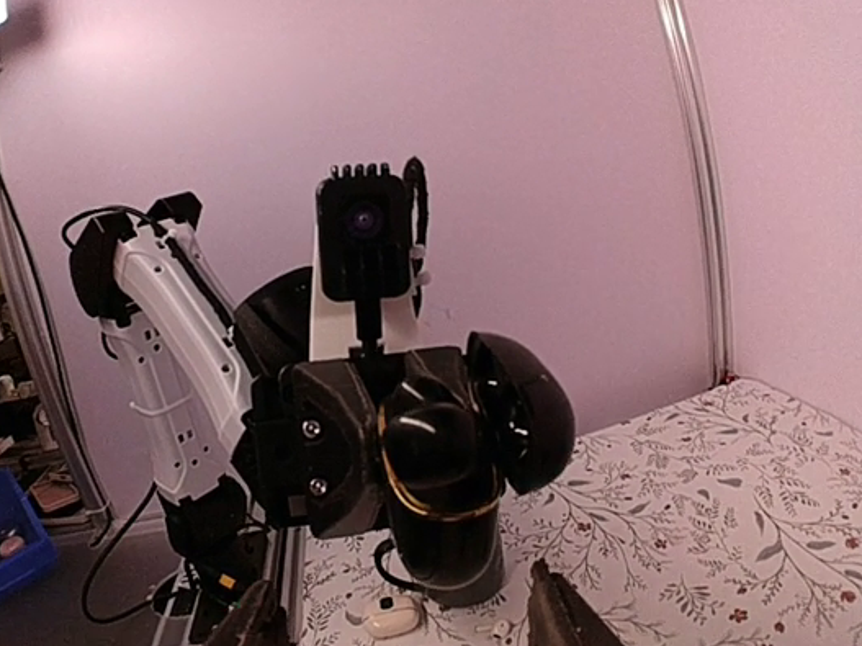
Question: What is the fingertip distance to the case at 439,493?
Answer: Approx. 22 millimetres

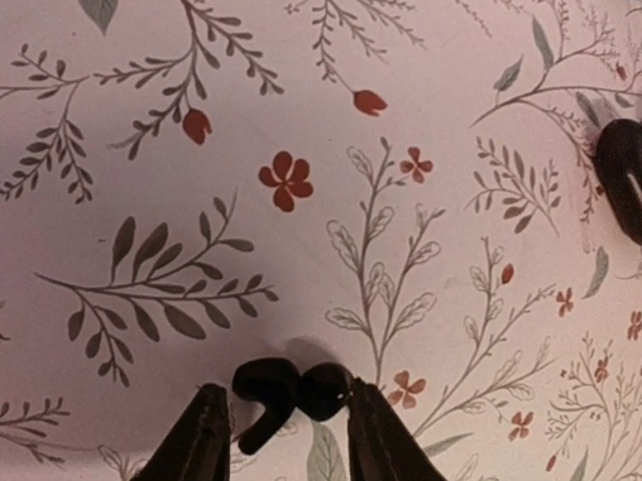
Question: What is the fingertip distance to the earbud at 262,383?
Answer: Approx. 17 millimetres

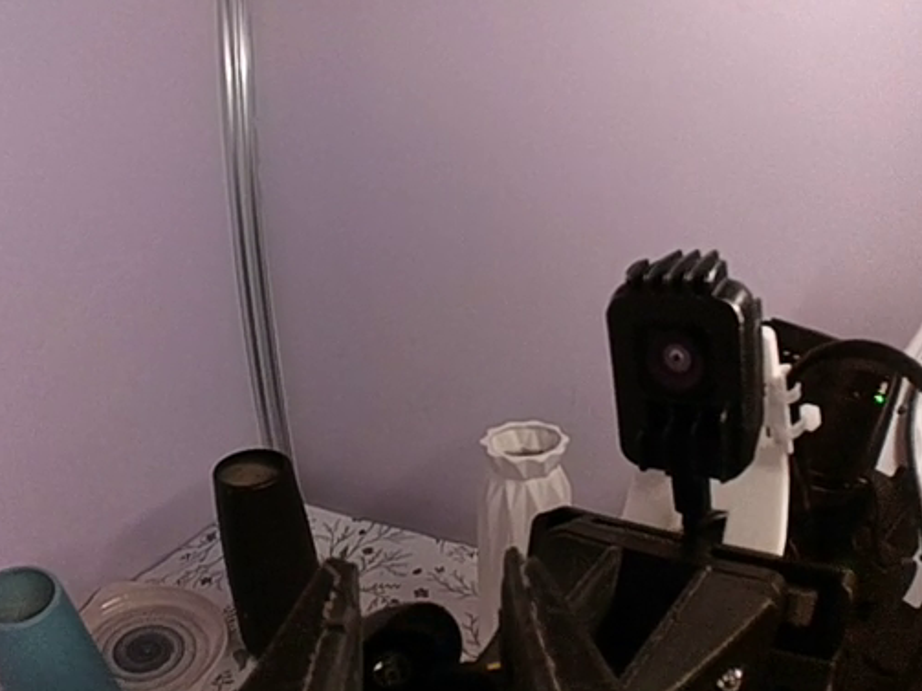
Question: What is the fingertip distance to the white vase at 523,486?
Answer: Approx. 403 millimetres

